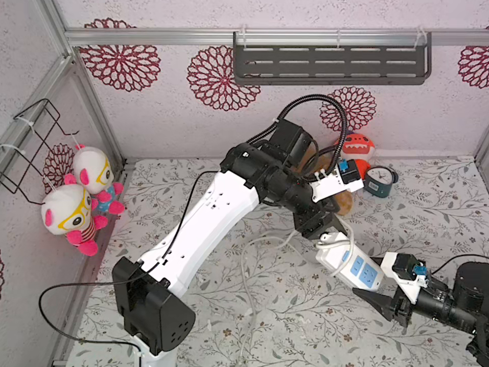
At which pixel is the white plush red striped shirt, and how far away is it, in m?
(66, 210), 0.862 m
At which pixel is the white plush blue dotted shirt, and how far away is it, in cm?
(93, 170), 94.9 cm
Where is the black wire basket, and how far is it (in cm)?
(19, 158), 76.4 cm
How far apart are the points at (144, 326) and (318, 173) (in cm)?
35.2
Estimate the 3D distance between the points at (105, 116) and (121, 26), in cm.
30.6
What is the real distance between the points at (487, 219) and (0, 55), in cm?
124.1
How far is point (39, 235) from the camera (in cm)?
85.9
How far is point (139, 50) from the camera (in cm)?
99.0
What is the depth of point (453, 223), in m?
1.084
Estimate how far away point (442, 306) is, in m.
0.591
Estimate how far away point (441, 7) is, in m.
0.912
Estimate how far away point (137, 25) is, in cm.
93.5
